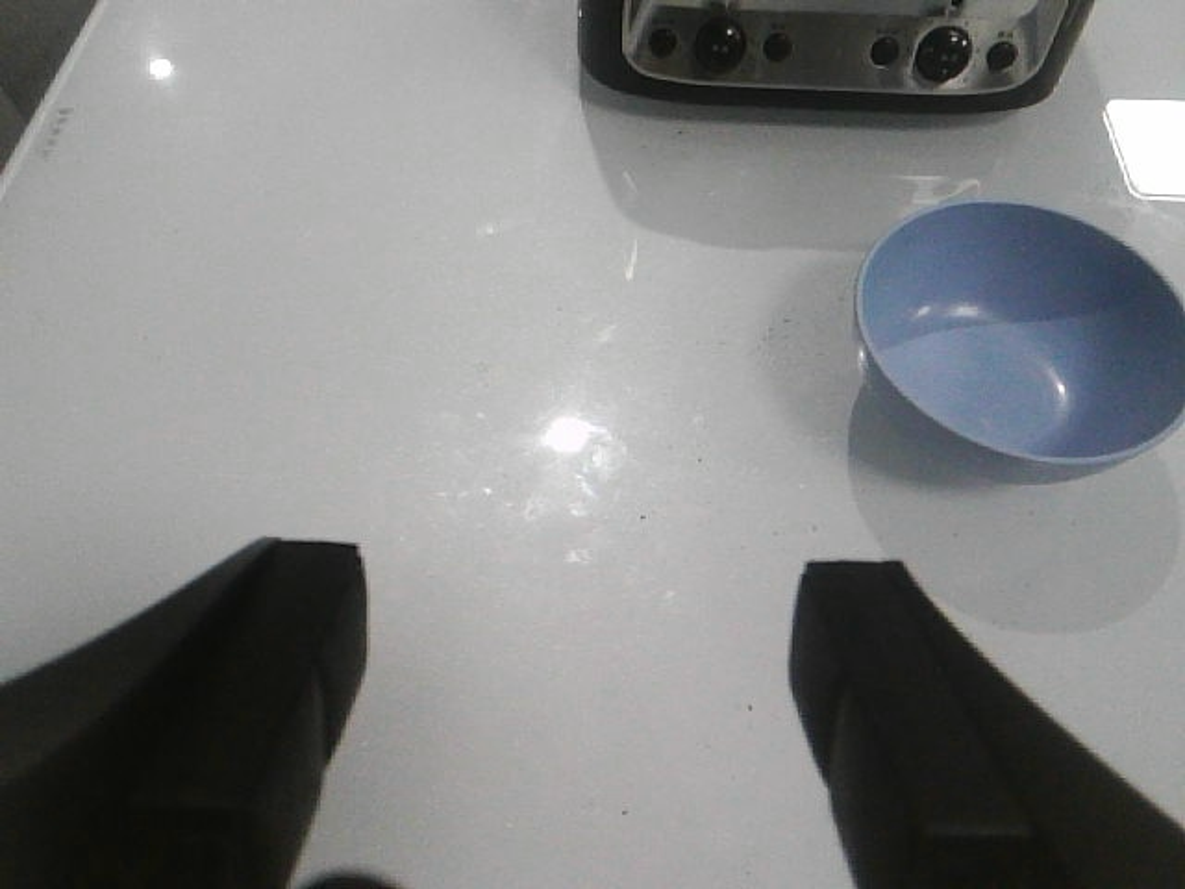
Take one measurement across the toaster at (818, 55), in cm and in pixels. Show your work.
True size ≈ 25.5 cm
Edge pixels: (582, 55), (1069, 55)
Size in pixels = 1069 - 582 = 487 px
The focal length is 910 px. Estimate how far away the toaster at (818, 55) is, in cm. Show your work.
Distance from the camera = focal length · true size / size in pixels = 910 · 25.5 / 487 = 47.6 cm
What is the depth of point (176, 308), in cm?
44.6
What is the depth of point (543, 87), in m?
0.535
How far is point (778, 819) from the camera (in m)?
0.321
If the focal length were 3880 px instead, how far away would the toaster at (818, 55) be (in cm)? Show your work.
Distance from the camera = focal length · true size / size in pixels = 3880 · 25.5 / 487 = 203.2 cm
